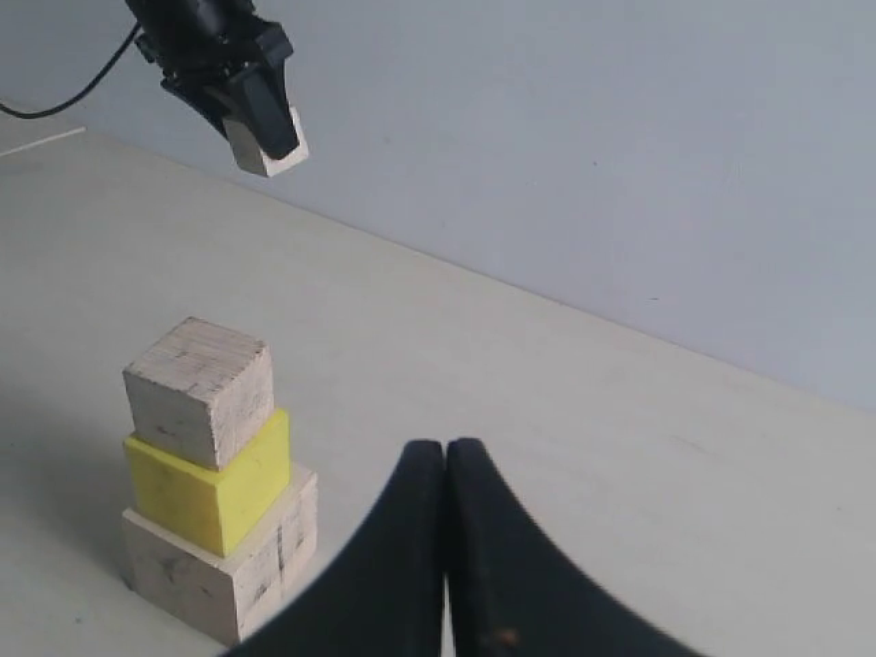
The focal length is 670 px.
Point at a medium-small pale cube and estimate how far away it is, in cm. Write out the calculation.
Location: (199, 389)
Opposite edges: (131, 363), (267, 417)
Span in pixels = √((267 - 131)² + (417 - 363)²) = 146 px
Actual span ≈ 7.4 cm
Distance from the camera = focal length · actual span / span in pixels = 670 · 7.4 / 146 = 34.0 cm
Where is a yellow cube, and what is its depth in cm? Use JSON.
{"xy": [211, 507], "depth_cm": 34.4}
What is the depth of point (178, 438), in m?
0.334
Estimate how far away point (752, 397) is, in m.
0.648
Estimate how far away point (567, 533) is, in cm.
49.6
